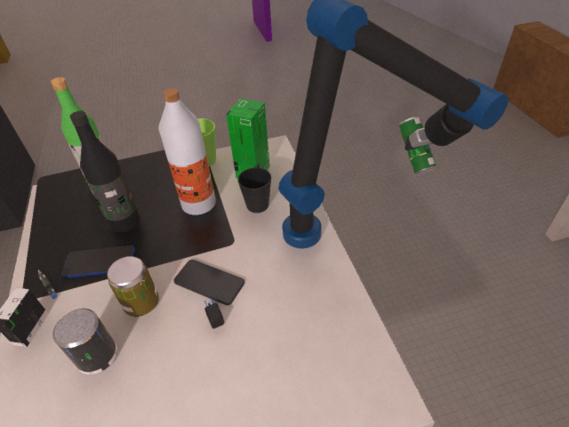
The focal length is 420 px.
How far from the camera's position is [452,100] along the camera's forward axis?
745mm

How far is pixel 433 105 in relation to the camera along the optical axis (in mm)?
2563

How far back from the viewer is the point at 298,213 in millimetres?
897

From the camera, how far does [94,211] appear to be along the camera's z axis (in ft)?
3.502

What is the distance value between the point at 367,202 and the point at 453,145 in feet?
2.217

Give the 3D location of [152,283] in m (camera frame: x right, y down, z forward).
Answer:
(-0.262, 0.138, 0.831)

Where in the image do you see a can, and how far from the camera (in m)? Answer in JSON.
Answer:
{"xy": [420, 154], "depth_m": 1.005}

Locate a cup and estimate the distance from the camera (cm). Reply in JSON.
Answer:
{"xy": [255, 196], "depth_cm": 98.9}

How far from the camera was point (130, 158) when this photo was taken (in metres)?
1.219

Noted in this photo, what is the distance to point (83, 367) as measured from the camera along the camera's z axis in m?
0.738

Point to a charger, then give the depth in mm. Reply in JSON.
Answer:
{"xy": [214, 315], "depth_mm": 804}

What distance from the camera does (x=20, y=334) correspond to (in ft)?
2.572

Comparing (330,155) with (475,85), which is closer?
(475,85)

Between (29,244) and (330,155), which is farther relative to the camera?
(330,155)

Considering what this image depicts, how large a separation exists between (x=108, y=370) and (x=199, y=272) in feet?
0.831

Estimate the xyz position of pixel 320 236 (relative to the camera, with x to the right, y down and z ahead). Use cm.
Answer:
(8.3, 5.2, 96.4)

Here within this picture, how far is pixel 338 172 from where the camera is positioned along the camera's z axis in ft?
7.050

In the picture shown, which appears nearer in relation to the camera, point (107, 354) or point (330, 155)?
point (107, 354)

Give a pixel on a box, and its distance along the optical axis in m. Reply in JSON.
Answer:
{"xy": [248, 135], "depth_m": 1.017}

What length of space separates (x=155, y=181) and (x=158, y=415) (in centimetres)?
62.5

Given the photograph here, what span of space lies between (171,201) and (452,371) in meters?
1.063
